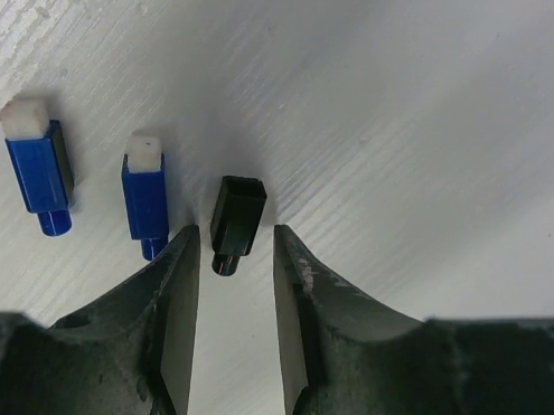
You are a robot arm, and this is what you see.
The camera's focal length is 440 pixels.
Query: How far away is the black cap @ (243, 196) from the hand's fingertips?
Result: 2.2 centimeters
